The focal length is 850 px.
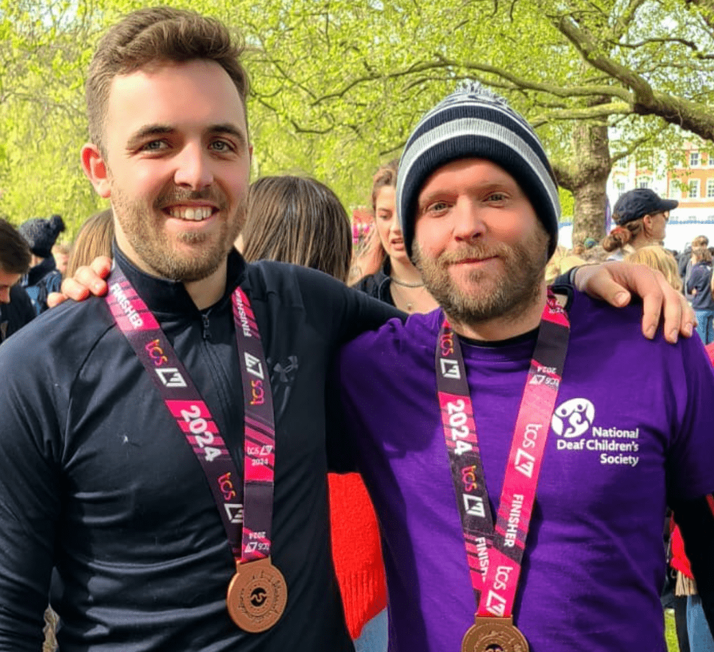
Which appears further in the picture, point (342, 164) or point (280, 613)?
point (342, 164)

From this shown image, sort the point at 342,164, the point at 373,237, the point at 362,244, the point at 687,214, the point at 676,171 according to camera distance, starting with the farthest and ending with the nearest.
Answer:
the point at 687,214
the point at 676,171
the point at 342,164
the point at 362,244
the point at 373,237

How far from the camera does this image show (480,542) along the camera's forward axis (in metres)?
1.98

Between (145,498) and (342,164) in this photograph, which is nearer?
(145,498)

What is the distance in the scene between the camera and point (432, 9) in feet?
41.9

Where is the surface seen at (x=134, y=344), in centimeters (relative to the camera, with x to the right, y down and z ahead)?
(-51, 4, 196)

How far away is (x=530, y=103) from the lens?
49.0 feet

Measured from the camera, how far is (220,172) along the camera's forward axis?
2.06m

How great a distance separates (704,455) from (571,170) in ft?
67.1

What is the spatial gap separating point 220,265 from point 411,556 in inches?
34.0

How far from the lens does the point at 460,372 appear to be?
209 centimetres

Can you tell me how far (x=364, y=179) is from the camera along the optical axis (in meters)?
22.0

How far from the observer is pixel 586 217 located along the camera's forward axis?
21.0 meters

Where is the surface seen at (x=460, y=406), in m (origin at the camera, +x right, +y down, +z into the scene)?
(0.25, 0.20, 2.06)

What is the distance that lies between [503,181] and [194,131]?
76 cm

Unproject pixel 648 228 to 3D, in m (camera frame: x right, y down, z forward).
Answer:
(2.17, -0.73, 6.34)

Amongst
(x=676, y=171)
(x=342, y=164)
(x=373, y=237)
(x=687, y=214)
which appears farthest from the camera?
(x=687, y=214)

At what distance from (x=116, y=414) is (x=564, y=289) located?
3.92 ft

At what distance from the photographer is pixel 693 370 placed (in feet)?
6.66

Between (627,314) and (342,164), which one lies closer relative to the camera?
(627,314)

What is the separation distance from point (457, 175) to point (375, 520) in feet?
4.14

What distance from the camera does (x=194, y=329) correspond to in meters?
2.07

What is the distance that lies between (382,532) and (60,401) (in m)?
0.91
